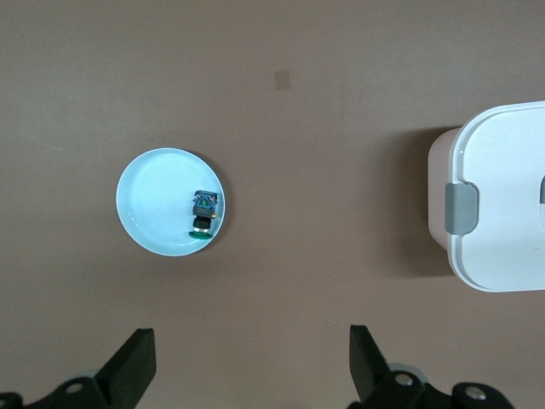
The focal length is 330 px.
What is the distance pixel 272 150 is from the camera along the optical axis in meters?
0.55

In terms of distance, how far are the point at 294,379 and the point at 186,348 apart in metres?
0.21

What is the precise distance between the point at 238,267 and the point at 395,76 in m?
0.41

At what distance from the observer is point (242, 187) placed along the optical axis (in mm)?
561

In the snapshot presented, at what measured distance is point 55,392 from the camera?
10.2 centimetres

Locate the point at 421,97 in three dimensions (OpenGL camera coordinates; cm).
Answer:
(23.4, 17.7, -52.4)

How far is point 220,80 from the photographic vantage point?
0.53m

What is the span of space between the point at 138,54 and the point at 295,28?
25.4cm

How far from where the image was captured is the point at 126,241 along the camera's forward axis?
585 millimetres

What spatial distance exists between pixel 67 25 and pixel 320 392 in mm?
775

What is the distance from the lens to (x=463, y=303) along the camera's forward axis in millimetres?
587

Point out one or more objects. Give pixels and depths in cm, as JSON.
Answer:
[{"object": "switch", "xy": [204, 213], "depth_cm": 53.7}]

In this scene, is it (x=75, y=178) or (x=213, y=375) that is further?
(x=213, y=375)

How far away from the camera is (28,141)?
21.91 inches

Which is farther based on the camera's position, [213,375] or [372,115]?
[213,375]

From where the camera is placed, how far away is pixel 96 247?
1.932 feet

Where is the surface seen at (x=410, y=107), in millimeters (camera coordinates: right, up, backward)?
(218, 161, -527)
